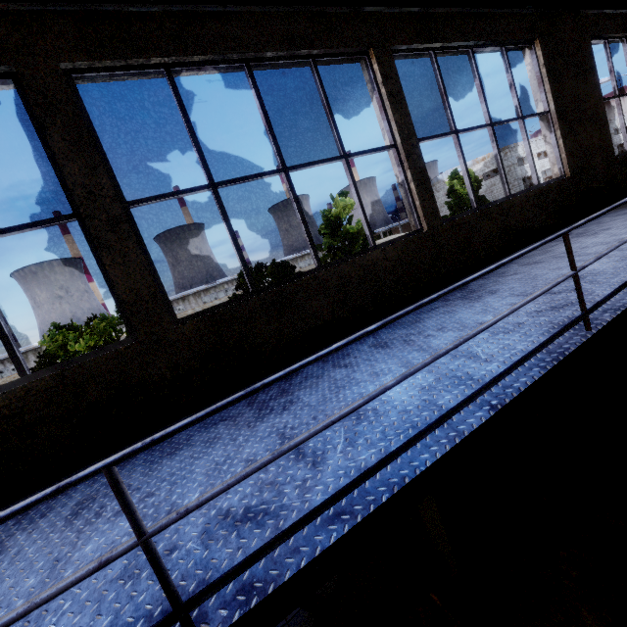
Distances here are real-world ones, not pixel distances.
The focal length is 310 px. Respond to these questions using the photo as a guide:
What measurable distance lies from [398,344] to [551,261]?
8.71 ft

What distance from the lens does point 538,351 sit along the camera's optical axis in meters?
1.76

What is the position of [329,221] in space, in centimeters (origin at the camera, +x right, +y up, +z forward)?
(115, 651, 2228)

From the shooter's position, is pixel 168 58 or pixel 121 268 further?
pixel 168 58

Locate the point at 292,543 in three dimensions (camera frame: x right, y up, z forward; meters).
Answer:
(-0.08, -0.92, 1.25)

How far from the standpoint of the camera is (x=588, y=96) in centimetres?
665

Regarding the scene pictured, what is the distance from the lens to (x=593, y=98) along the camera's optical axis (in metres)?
6.73

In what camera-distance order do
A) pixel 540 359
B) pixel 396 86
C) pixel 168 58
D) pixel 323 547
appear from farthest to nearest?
pixel 396 86 → pixel 168 58 → pixel 540 359 → pixel 323 547

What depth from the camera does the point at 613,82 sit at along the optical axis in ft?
24.0

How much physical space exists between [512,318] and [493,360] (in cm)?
80

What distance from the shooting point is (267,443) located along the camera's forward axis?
6.91 feet

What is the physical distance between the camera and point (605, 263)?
321 cm

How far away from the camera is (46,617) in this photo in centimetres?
134

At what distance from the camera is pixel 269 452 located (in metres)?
1.99

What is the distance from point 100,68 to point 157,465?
3764 mm

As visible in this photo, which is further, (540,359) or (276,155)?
(276,155)

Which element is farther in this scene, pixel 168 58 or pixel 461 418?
pixel 168 58

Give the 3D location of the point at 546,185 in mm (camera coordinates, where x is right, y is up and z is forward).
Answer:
(4433, 2436, 5973)

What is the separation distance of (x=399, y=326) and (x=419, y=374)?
4.72 feet

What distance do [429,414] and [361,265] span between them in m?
2.74

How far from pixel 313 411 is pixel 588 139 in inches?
333

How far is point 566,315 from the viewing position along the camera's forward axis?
2346 millimetres

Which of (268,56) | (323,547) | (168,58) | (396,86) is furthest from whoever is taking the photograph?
(396,86)
